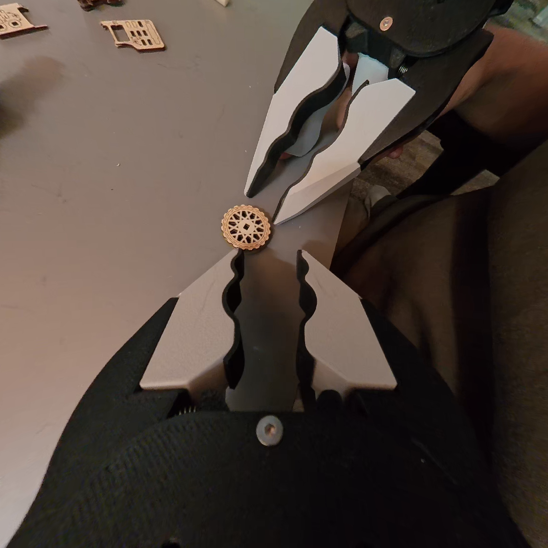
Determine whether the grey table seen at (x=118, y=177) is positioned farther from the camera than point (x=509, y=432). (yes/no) yes
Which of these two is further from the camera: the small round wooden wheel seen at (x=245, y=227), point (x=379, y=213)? point (x=379, y=213)
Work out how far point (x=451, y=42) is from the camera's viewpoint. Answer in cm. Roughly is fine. approximately 11 cm
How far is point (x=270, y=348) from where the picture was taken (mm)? approximately 151 mm
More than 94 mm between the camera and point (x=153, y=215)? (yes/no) yes
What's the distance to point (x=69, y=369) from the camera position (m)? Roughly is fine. approximately 0.12 m
